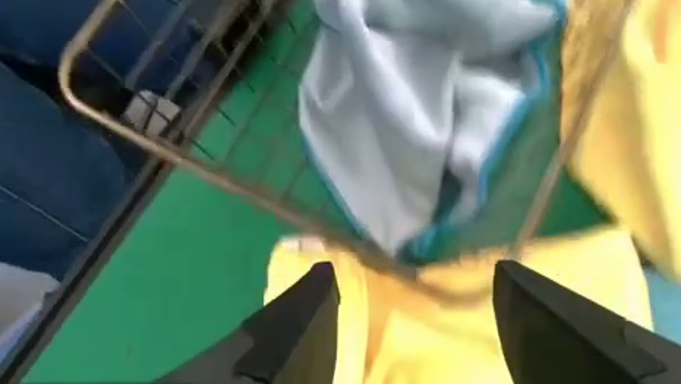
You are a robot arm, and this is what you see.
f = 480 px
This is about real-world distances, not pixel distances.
the spot at pixel x=40, y=98 / the spot at pixel x=519, y=362 distance: 0.57m
additional distance the spot at pixel x=40, y=98 beyond the spot at pixel x=557, y=292: 0.44m
distance from camera to the spot at pixel x=640, y=66: 0.28m
the spot at pixel x=519, y=362 distance from viewpoint: 0.09m
measured depth of the spot at pixel x=107, y=302: 0.32m
the spot at pixel x=451, y=214 range from camera: 0.29m
the spot at pixel x=456, y=329 depth: 0.25m
